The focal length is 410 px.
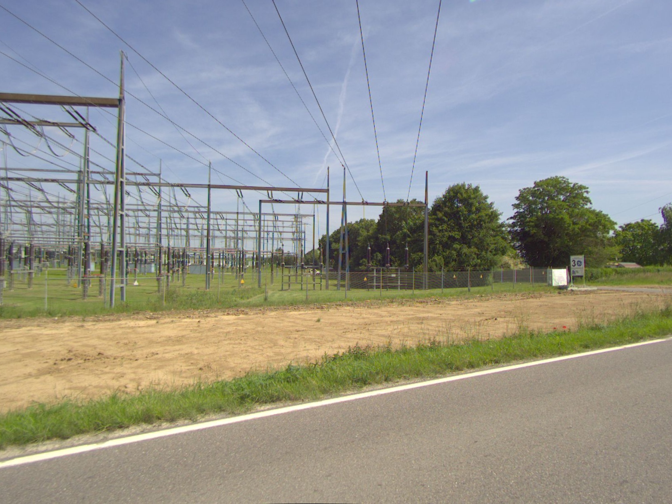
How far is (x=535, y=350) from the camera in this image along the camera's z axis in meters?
7.50

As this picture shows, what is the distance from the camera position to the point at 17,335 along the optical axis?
464 inches

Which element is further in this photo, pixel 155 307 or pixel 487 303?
pixel 487 303

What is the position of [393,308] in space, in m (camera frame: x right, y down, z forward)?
(2.65, 2.50, 19.35)

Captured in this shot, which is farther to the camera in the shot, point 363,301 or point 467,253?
point 467,253

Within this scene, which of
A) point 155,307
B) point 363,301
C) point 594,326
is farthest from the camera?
point 363,301

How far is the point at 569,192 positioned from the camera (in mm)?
58990

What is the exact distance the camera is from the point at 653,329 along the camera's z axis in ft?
32.7

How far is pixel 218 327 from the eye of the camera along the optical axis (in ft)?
42.7

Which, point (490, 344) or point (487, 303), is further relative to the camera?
point (487, 303)

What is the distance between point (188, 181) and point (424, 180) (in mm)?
35135

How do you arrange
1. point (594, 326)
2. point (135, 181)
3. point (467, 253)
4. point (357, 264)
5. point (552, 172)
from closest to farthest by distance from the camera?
point (594, 326) → point (467, 253) → point (135, 181) → point (552, 172) → point (357, 264)

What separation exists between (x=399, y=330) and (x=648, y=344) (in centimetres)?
586

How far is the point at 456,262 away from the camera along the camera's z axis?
51.1m

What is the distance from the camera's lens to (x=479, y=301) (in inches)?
898

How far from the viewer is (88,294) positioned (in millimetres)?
43318

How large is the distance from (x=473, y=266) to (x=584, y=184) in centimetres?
2113

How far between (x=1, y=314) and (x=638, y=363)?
20.8 metres

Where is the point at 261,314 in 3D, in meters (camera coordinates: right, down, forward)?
(-3.19, 2.57, 17.54)

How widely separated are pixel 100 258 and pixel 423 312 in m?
41.2

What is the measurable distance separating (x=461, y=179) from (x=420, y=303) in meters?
37.0

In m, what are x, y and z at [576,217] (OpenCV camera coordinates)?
(33.33, -4.55, 59.43)

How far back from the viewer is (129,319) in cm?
1564
